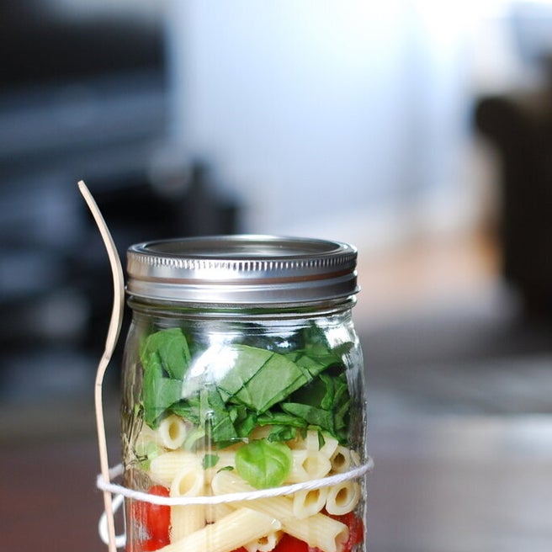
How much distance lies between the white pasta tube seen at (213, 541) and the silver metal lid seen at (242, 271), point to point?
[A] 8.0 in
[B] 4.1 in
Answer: [B]
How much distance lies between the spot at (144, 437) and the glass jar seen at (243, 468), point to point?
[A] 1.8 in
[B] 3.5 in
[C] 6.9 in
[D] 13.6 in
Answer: [A]
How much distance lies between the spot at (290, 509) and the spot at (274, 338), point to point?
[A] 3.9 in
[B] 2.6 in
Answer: [B]
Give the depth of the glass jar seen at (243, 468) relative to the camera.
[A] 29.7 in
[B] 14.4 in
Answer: [A]
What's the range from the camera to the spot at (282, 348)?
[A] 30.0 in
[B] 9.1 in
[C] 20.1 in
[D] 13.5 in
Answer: [A]
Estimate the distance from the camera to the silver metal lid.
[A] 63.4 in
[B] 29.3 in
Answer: [B]
